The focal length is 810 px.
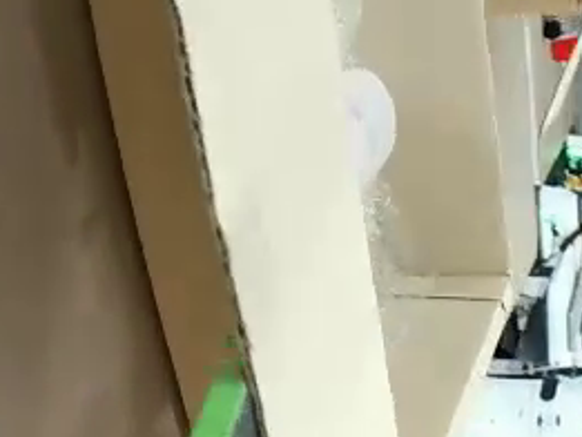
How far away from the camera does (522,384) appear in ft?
3.880

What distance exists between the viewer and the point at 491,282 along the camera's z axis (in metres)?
0.525

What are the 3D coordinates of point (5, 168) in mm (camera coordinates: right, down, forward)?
(-96, -16, 261)

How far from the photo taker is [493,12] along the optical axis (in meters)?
0.595

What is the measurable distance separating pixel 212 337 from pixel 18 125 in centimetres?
11.7

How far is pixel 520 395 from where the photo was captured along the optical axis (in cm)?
116.6

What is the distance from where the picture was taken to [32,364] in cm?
27.0

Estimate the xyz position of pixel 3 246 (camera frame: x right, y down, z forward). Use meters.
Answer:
(-0.096, 0.010, 0.260)

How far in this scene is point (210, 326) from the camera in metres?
0.325

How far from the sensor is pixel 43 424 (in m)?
0.274

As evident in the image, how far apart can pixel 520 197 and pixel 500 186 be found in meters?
0.088

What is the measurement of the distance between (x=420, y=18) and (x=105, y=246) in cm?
27.0

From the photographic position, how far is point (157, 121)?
303 mm

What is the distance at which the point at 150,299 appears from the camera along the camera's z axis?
1.103ft

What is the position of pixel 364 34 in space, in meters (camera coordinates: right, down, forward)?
(0.046, -0.117, 0.506)
